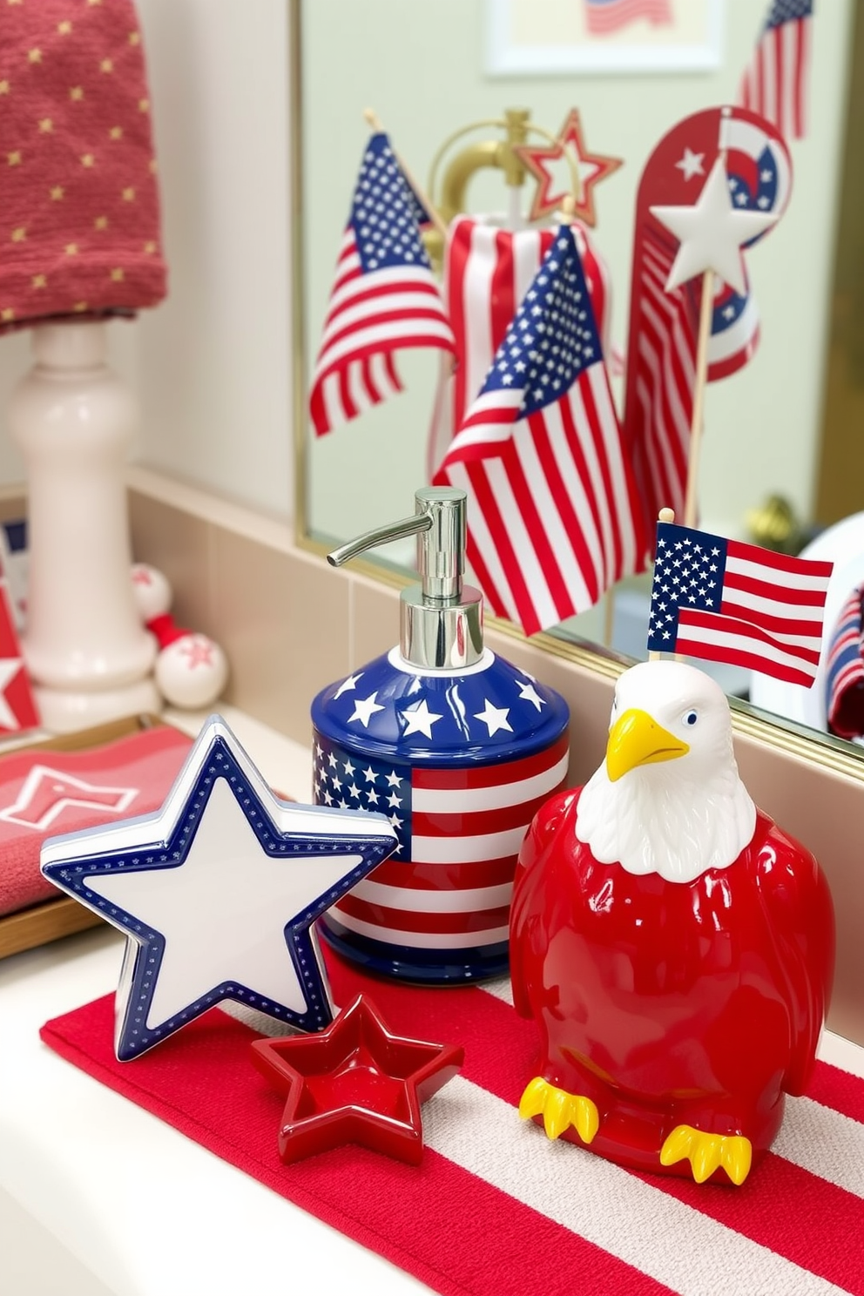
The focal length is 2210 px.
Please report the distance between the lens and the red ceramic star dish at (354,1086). Roughly 0.752 m
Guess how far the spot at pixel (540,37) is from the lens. Roughly 1.080 m
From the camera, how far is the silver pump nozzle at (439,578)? Roughly 0.800 m
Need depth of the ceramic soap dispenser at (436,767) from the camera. Roughly 0.789 m
